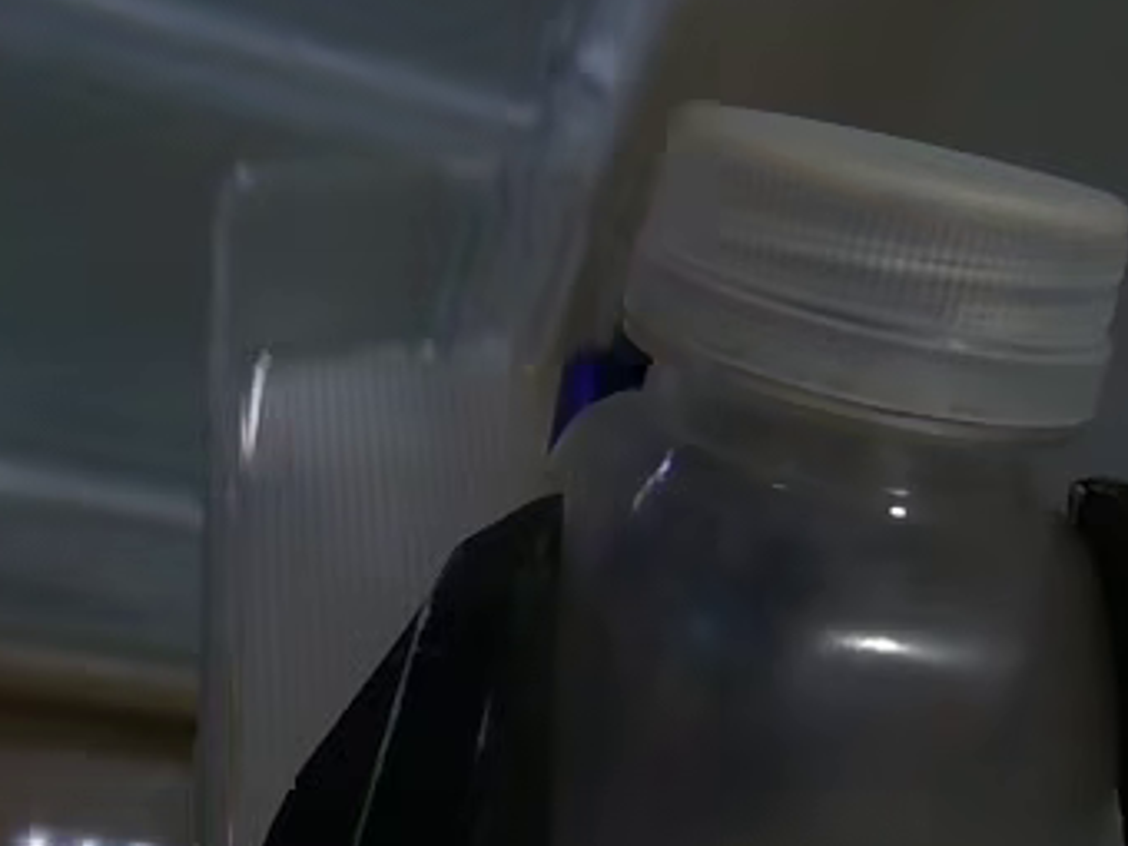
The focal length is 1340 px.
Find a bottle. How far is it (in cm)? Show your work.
Position in the image: (834, 711)
Opposite edges: (562, 604), (1099, 627)
Size in pixels = √((1099 − 562)² + (627 − 604)²) = 537 px
Real size ≈ 4.1 cm
Distance from the camera = focal length × real size / size in pixels = 1340 × 4.1 / 537 = 10.2 cm
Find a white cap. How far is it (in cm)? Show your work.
Position in the image: (864, 270)
Opposite edges: (644, 222), (1107, 325)
Size in pixels = √((1107 − 644)² + (325 − 222)²) = 474 px
Real size ≈ 3.4 cm
Distance from the camera = focal length × real size / size in pixels = 1340 × 3.4 / 474 = 9.6 cm
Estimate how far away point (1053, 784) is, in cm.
10.0
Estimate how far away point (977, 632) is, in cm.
9.6
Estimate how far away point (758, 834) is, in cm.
9.5
